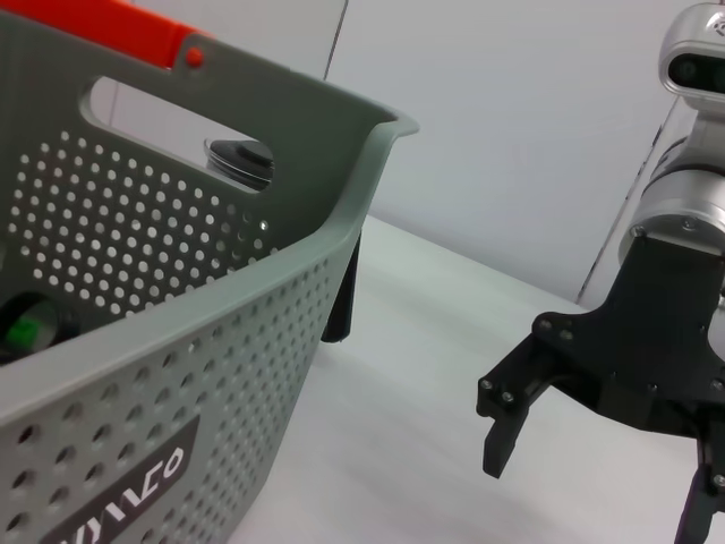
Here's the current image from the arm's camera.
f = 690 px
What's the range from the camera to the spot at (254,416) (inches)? ~10 inches
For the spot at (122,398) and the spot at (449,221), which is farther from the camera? the spot at (449,221)
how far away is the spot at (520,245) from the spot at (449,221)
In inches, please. ~4 inches
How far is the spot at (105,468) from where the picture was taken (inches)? ~6 inches
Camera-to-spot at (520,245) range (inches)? ~33 inches
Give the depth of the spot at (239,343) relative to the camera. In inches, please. ~8 inches
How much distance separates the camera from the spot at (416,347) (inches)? ~22 inches
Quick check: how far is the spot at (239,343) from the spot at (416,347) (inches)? ~15 inches
